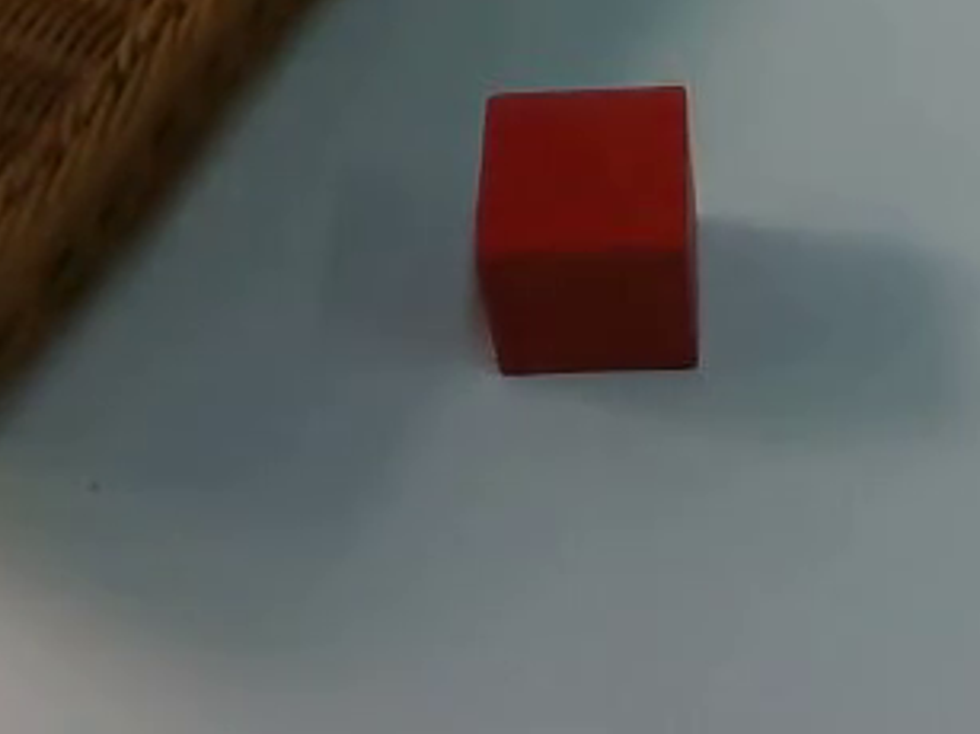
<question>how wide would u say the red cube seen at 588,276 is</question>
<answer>50 mm</answer>
